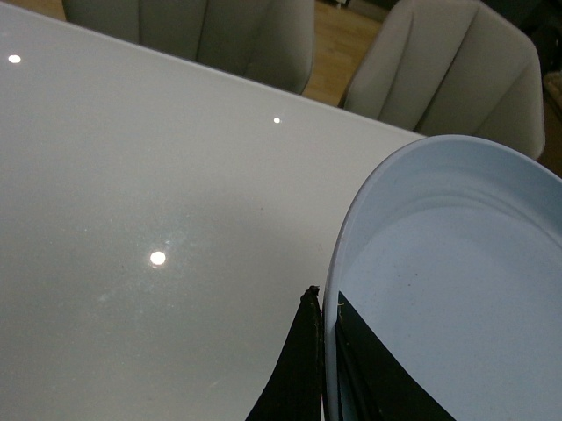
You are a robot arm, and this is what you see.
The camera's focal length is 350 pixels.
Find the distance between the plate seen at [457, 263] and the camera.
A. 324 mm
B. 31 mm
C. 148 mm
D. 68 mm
C.
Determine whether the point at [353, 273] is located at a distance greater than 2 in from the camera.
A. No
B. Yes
B.
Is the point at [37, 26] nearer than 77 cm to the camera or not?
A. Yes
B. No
A.
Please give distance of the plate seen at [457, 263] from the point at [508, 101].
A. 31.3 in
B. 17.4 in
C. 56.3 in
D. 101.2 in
A.
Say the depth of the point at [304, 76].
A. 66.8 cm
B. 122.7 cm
A.
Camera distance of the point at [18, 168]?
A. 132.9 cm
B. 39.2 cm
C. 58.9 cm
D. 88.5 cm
B.
